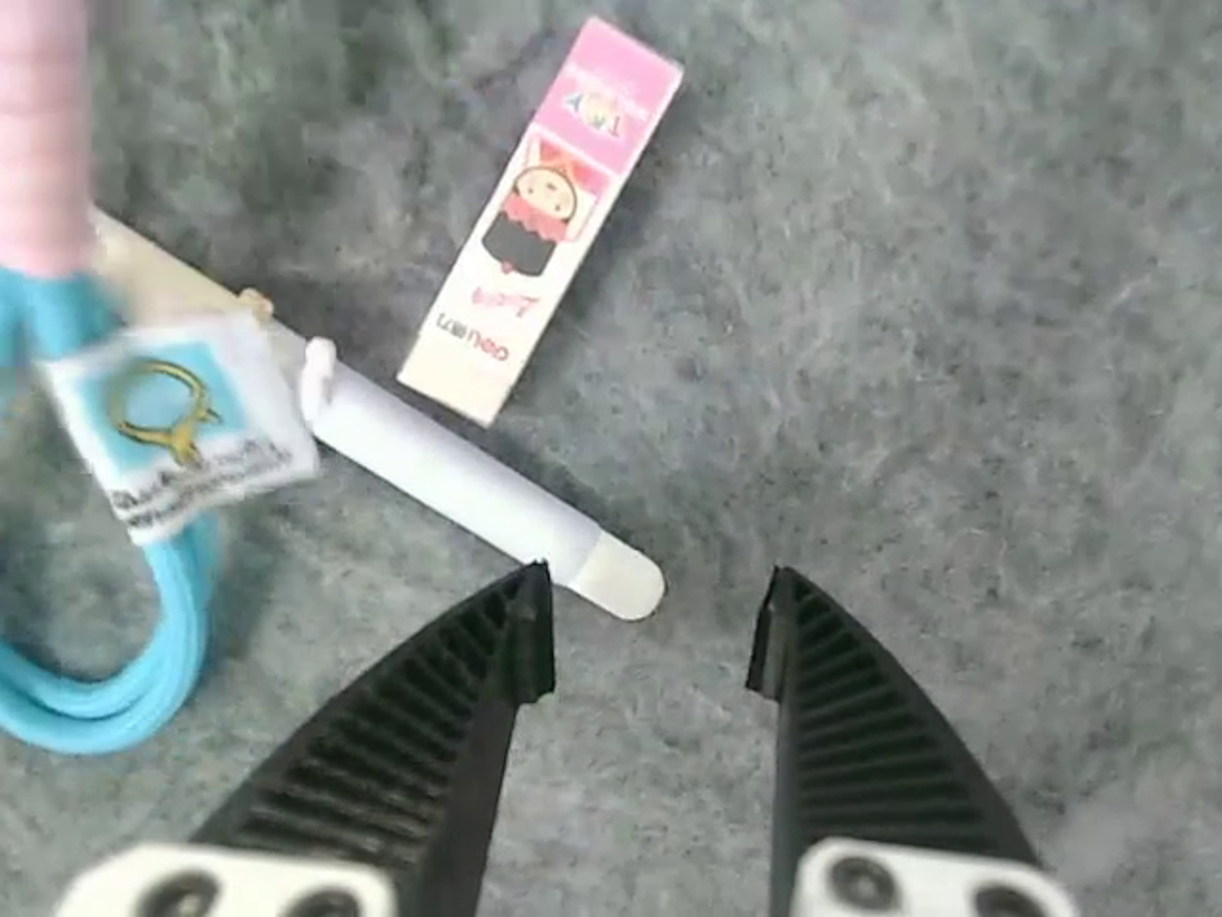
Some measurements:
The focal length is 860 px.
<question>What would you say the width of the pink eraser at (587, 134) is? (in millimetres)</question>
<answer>16 millimetres</answer>
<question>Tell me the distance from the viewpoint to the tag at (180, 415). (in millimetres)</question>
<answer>126 millimetres</answer>
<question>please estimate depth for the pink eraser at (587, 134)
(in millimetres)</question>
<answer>126 millimetres</answer>
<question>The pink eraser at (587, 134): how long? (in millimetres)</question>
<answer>60 millimetres</answer>
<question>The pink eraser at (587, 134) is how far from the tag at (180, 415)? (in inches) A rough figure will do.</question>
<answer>3 inches</answer>
